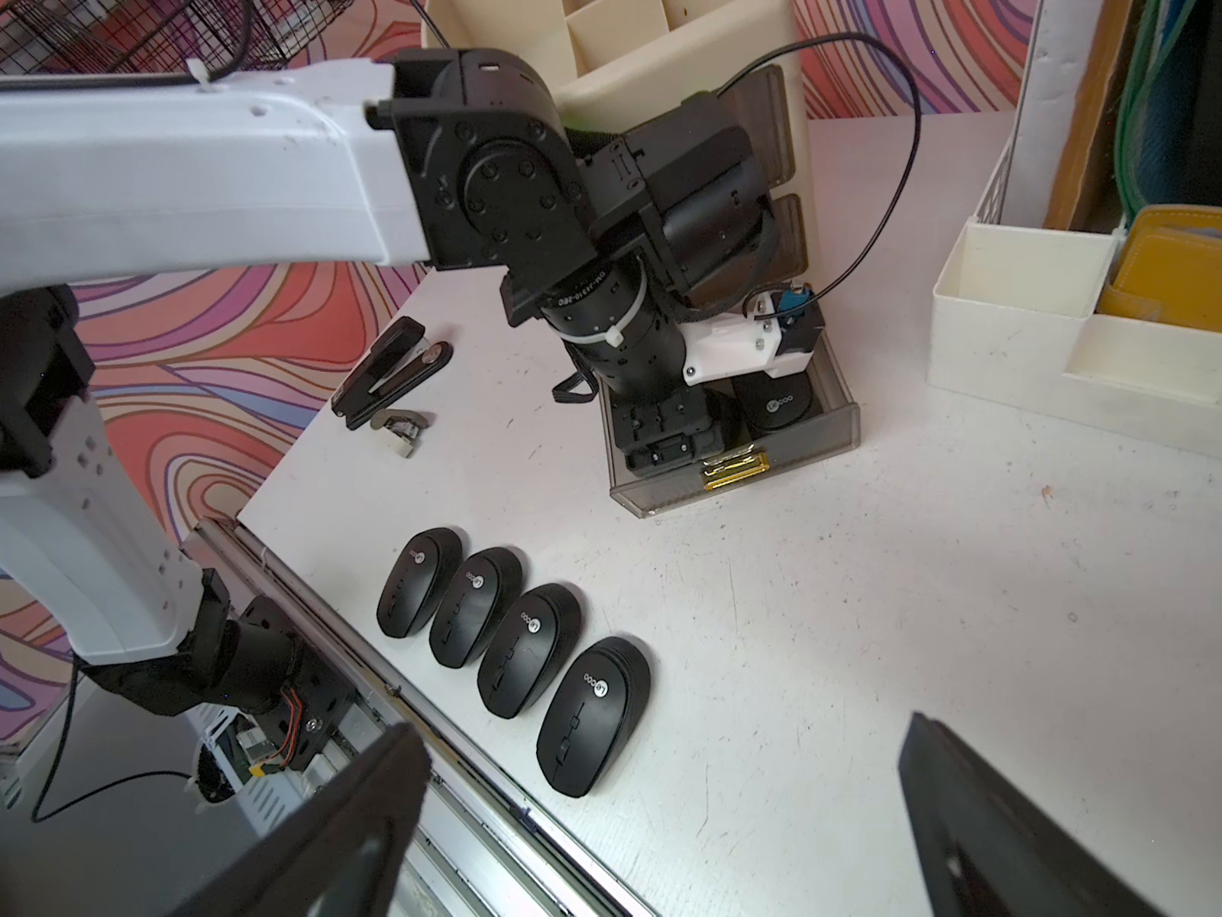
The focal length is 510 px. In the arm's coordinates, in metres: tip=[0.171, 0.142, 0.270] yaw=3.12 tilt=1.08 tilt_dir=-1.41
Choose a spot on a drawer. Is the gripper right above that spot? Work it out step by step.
Drawer: pixel (835, 429)
Spot straight below the gripper: (813, 800)
Offset right in the picture ≈ 0.051 m
Offset up in the picture ≈ 0.219 m
Picture right, in the arm's axes = (cos(yaw), sin(yaw)) = (cos(3.12), sin(3.12)) = (-1.000, 0.022)
Picture up, in the arm's axes = (-sin(yaw), cos(yaw)) = (-0.022, -1.000)
Move = offset right · picture right + offset up · picture up = 0.051 · (-1.000, 0.022) + 0.219 · (-0.022, -1.000) = (-0.056, -0.218) m
Target = tip + move = (0.171, 0.142) + (-0.056, -0.218) = (0.115, -0.076) m
Distance to move = √((-0.056)² + (-0.218)²) = 0.225 m
Lined up (within 0.02 m)? 0.225 ≥ 0.02, so no
